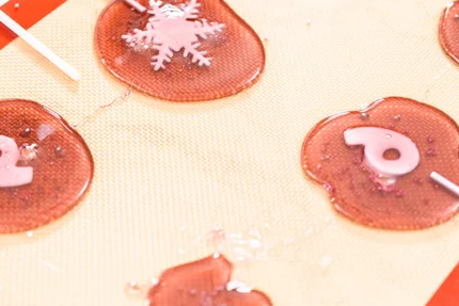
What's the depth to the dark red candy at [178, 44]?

45.8 cm

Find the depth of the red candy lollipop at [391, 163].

42.4 cm

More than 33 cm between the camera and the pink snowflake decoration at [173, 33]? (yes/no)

yes

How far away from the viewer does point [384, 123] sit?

43.8 cm

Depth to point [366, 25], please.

47.3 cm

